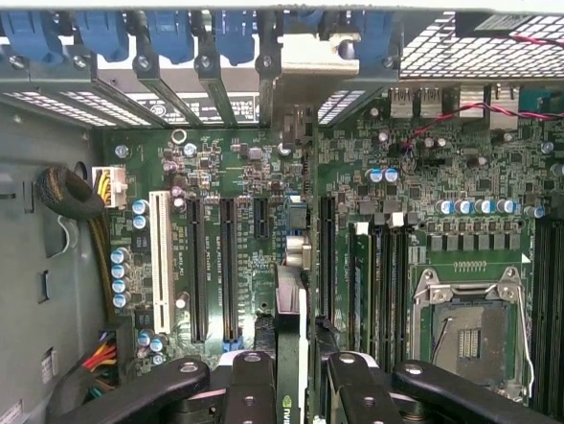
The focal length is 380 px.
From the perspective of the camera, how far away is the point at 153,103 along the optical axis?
0.162m

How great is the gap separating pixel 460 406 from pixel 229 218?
17.2cm

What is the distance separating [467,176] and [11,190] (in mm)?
249

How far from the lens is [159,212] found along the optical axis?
0.223 metres

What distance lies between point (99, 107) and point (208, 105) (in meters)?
0.048

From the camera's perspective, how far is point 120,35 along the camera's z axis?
112 mm

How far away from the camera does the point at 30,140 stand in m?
0.165

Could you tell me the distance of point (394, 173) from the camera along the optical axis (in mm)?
232

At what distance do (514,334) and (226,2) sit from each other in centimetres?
27.0

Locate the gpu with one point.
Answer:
(294, 294)

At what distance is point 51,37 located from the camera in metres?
0.111

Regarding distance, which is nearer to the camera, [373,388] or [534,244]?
[373,388]

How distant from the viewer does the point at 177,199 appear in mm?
224

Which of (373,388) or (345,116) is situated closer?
(373,388)

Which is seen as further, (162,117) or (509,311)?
(509,311)

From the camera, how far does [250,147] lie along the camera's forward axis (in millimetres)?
234

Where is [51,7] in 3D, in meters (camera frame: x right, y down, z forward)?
(-0.051, -0.045, 0.081)

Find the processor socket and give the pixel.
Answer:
[467,337]

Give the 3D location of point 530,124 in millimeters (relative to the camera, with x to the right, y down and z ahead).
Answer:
(161, -57, 244)
